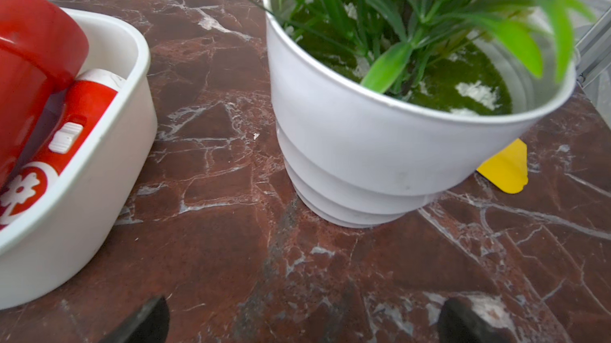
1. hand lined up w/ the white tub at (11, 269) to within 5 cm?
no
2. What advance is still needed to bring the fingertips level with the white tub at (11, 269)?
To be level with the white tub at (11, 269), the gripper must still advance 1.2 cm.
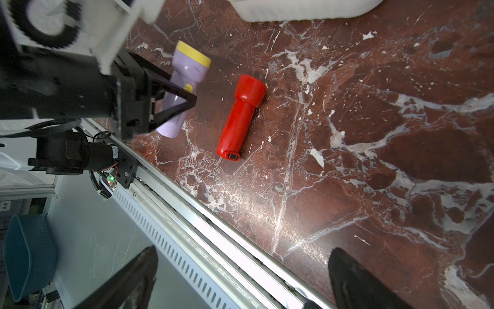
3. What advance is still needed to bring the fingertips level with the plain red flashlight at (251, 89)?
To be level with the plain red flashlight at (251, 89), the gripper must still advance 20.1 cm.
